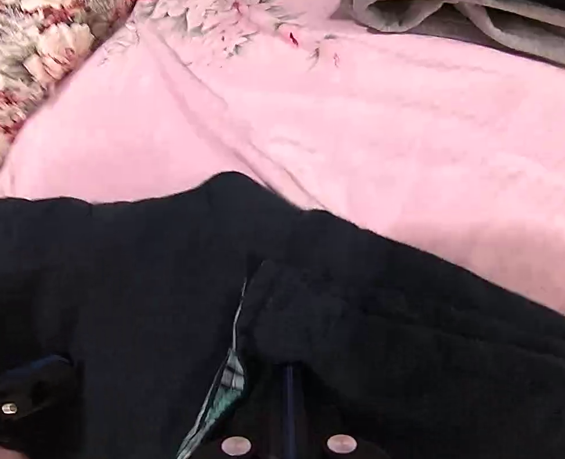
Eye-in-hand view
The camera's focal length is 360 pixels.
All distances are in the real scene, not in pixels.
1. So how far is the spot at (110, 333) from the spot at (258, 67)? Reply in plain English.
It comes to 0.210 m.
2. pink floral bedsheet visible? Answer yes or no.
yes
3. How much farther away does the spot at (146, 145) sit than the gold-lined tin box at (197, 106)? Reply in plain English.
This photo doesn't show any gold-lined tin box.
